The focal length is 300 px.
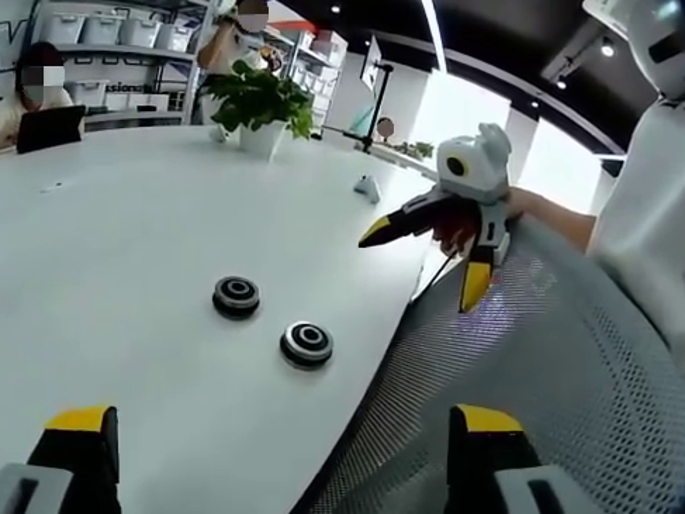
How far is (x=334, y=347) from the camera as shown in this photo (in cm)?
26.3

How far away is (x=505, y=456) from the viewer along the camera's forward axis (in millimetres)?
65

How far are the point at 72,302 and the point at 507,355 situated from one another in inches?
14.69

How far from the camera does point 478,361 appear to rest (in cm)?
22.2

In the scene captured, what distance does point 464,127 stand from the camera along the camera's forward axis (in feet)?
16.398

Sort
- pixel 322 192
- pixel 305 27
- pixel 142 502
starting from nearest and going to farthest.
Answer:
pixel 142 502 < pixel 322 192 < pixel 305 27

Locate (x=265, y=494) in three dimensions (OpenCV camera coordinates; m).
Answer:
(-0.039, 0.138, 0.128)

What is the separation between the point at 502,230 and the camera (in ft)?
0.934

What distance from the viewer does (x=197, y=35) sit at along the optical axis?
1.821 meters

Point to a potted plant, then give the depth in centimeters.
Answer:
[256, 100], 78.0 centimeters

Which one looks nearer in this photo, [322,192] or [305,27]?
[322,192]

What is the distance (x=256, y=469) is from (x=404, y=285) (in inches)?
12.69

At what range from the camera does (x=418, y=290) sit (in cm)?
44.3

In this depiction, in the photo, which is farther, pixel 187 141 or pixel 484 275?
pixel 187 141

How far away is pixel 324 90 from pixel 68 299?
5030mm

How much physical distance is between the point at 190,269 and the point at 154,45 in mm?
2448

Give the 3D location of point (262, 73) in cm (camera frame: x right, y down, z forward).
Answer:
(-22.7, -58.3, 78.8)

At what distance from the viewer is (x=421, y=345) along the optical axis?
296mm
